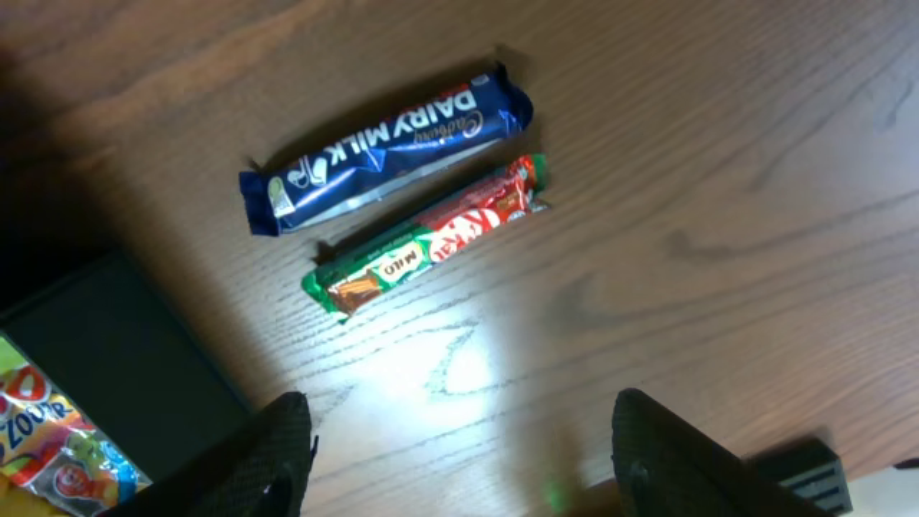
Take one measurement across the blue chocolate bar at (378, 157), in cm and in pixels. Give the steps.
Actual size ≈ 14.3 cm
Endpoints: (247, 212), (525, 96)
Size in the image = √((525 - 247)² + (212 - 96)²) = 301 px
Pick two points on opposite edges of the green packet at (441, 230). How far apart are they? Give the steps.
Actual size ≈ 13.7 cm
Endpoints: (317, 302), (545, 171)
Size in the image = √((545 - 317)² + (302 - 171)²) = 263 px
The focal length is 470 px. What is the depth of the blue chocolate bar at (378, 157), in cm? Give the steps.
Distance from the camera = focal length · actual size / size in the image = 470 · 14.3 / 301 = 22.3 cm
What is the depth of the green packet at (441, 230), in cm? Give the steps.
Distance from the camera = focal length · actual size / size in the image = 470 · 13.7 / 263 = 24.5 cm
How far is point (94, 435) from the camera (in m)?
0.278
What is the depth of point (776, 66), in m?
0.239
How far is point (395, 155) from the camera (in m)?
0.217
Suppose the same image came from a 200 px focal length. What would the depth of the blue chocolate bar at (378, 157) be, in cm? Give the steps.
Distance from the camera = focal length · actual size / size in the image = 200 · 14.3 / 301 = 9.5 cm
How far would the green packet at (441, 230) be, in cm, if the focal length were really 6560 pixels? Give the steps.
Distance from the camera = focal length · actual size / size in the image = 6560 · 13.7 / 263 = 341.7 cm
